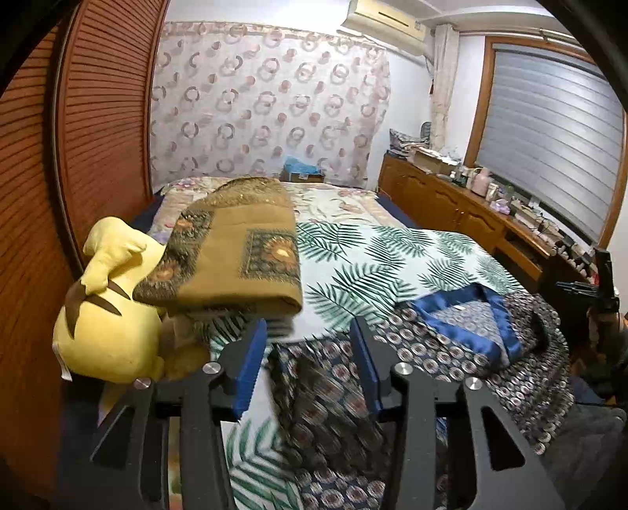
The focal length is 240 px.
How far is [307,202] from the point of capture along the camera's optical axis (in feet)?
4.395

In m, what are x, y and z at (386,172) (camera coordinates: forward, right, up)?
(2.341, 0.821, 0.963)

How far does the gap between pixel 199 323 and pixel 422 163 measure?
2189 millimetres

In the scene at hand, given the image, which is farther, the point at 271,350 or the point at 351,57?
the point at 351,57

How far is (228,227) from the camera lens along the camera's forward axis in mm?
321

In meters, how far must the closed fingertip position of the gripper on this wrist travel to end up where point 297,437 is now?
0.099

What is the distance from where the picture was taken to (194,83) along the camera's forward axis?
1.409m

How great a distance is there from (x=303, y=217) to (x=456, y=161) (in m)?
1.676

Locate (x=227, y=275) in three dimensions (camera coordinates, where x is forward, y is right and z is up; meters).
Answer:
(0.243, -0.084, -0.012)

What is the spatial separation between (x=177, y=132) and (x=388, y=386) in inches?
87.98

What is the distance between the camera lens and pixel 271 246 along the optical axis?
0.285m

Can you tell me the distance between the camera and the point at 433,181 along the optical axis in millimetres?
1749

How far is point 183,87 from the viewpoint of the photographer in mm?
1397

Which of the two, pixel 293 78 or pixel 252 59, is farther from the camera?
pixel 293 78

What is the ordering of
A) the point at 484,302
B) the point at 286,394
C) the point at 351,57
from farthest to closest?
the point at 351,57, the point at 484,302, the point at 286,394

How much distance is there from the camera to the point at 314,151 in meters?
2.098

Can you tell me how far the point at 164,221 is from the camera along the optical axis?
0.807 metres

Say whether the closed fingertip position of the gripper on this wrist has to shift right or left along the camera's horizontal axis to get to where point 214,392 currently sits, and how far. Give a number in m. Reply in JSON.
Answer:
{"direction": "left", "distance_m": 0.029}

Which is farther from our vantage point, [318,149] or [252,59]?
[318,149]

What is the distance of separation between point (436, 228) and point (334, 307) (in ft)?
6.004

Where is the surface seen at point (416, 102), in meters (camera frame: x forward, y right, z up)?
(2.010, 1.174, 1.759)

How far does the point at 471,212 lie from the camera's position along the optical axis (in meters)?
1.431

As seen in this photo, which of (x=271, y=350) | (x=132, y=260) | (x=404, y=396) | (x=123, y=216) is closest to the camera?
(x=404, y=396)

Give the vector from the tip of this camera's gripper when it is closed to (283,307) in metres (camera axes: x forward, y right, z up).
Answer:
(0.112, -0.024, -0.009)

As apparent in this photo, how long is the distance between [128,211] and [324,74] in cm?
192.4

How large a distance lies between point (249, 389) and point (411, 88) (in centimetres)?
286.3

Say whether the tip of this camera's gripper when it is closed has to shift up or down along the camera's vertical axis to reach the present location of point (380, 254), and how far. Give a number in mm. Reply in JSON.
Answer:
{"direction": "up", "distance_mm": 52}
